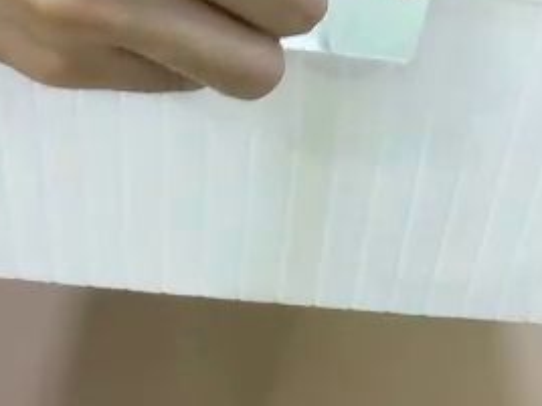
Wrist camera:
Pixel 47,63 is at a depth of 15.0 cm.
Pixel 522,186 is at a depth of 26.4 cm.
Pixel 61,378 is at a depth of 45.2 cm.
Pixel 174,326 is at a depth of 48.1 cm.
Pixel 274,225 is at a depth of 28.2 cm.
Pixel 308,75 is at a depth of 24.2 cm.
